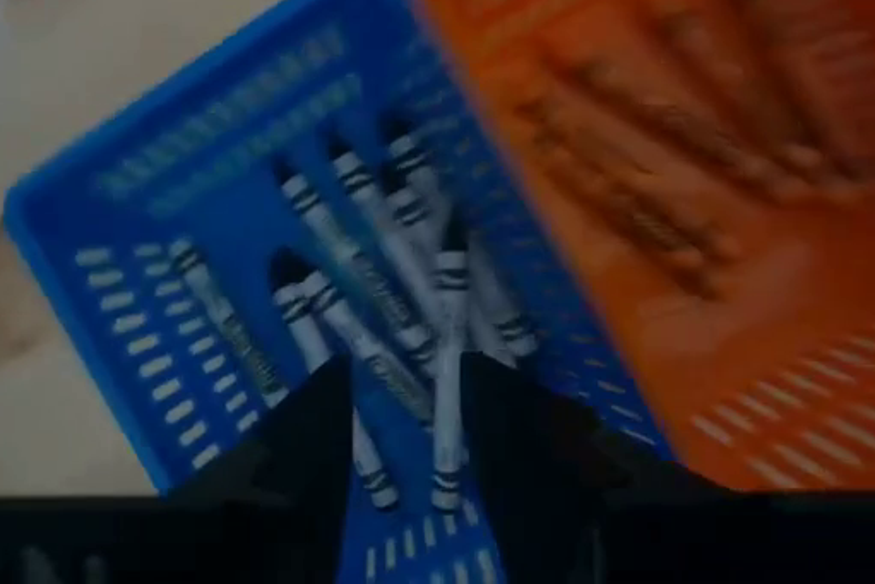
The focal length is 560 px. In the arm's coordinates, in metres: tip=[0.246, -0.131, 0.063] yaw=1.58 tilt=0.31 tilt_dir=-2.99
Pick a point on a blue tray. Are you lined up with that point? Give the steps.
Blue tray: pixel (163, 178)
Spot straight below the gripper: (405, 331)
Offset right in the picture ≈ -0.070 m
Offset up in the picture ≈ 0.047 m
Picture right, in the arm's axes = (cos(yaw), sin(yaw)) = (cos(1.58), sin(1.58)) = (-0.009, 1.000)
Picture up, in the arm's axes = (-sin(yaw), cos(yaw)) = (-1.000, -0.009)
Move = offset right · picture right + offset up · picture up = -0.070 · (-0.009, 1.000) + 0.047 · (-1.000, -0.009) = (-0.046, -0.070) m
Target = tip + move = (0.246, -0.131) + (-0.046, -0.070) = (0.200, -0.201) m
Length of the move = √((-0.046)² + (-0.070)²) = 0.084 m
Lined up (within 0.02 m)? 0.084 ≥ 0.02, so no
